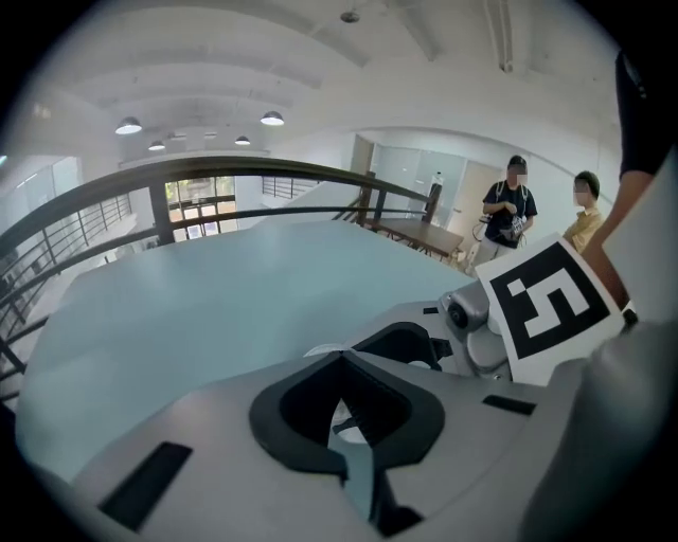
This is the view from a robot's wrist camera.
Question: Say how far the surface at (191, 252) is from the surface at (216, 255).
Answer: approximately 3.9 inches

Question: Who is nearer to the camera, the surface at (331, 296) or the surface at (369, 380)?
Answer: the surface at (369, 380)

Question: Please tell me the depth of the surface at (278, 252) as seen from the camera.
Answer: approximately 17.9 inches

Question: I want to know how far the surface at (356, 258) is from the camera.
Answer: approximately 19.3 inches

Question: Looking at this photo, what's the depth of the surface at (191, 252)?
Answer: approximately 14.8 inches

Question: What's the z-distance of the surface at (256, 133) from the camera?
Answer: approximately 170.4 inches

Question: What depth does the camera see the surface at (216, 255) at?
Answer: approximately 15.2 inches

